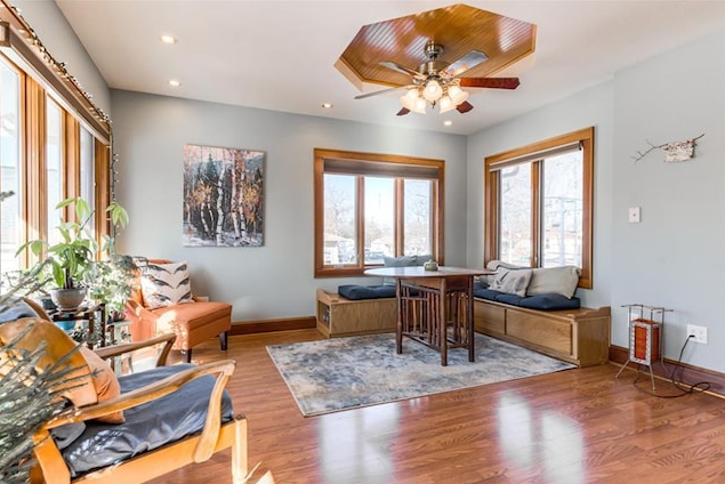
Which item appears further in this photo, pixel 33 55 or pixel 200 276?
pixel 200 276

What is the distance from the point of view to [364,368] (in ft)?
10.7

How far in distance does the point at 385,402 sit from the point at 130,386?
1.56 meters

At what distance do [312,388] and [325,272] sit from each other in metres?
2.11

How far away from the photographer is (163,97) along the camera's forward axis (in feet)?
13.4

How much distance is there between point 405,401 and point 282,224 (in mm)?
2679

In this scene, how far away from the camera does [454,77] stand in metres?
2.88

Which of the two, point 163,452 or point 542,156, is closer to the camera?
point 163,452

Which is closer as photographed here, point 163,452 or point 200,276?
point 163,452

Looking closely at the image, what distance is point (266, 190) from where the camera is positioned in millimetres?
4522

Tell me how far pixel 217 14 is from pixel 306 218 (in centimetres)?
249

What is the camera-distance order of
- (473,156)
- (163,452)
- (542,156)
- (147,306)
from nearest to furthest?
(163,452), (147,306), (542,156), (473,156)

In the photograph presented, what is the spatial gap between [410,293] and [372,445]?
7.33ft

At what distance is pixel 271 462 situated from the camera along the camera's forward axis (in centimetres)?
191

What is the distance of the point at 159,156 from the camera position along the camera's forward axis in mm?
4084

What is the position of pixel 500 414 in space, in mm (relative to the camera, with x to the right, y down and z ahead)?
(873, 1094, 2424)

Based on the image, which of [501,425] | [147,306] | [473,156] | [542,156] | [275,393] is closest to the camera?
[501,425]

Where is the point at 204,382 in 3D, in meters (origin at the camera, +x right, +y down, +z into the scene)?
(-0.72, 0.65, 1.76)

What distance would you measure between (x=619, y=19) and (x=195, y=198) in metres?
4.06

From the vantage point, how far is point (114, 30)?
2.79 m

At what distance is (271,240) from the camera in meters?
4.56

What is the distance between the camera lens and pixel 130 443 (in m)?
1.35

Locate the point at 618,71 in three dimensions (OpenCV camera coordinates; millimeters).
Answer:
(2285, -1525, 3432)
